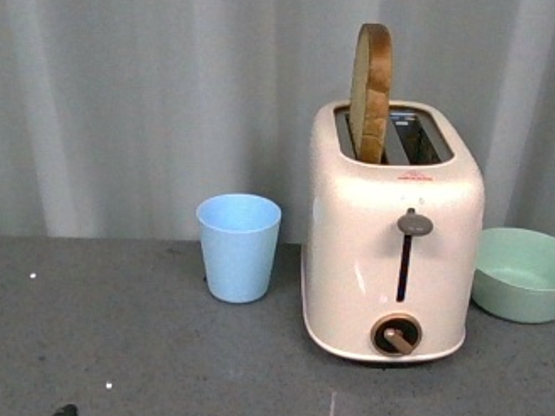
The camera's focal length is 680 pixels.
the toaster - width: 0.127 m.
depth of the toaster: 0.495 m.
